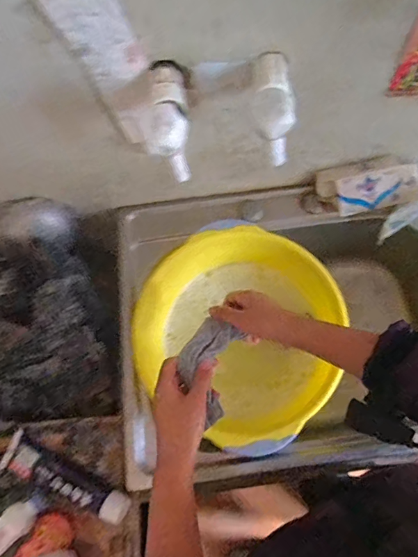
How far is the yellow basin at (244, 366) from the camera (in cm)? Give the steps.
Endpoints: (240, 225), (240, 456)
Real size ≈ 35.3 cm
Apparent size = 456 - 225 = 231 px
Focal length ≈ 420 px
Depth = focal length · real size / apparent size = 420 · 35.3 / 231 = 64.2 cm
